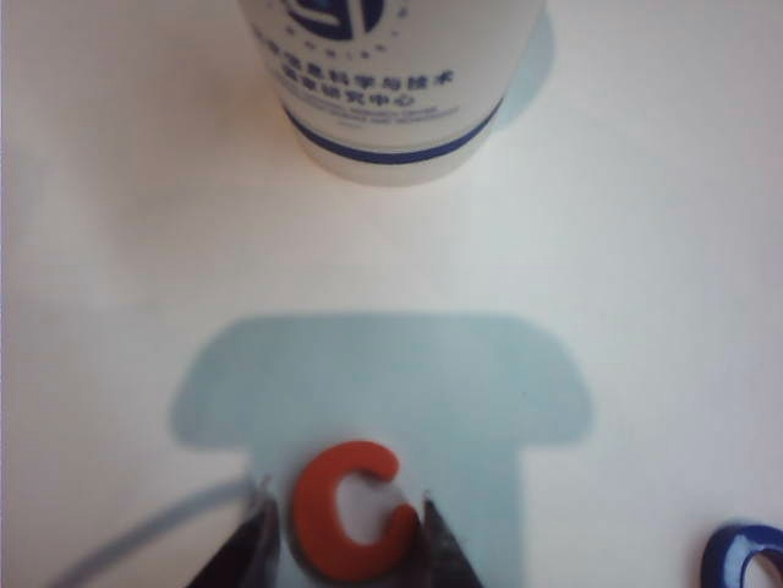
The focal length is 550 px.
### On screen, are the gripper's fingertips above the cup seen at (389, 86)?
no

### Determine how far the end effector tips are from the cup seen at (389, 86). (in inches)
2.9

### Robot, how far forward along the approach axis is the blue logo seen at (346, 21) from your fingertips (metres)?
0.028

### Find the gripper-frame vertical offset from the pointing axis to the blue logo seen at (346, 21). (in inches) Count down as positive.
-2.9

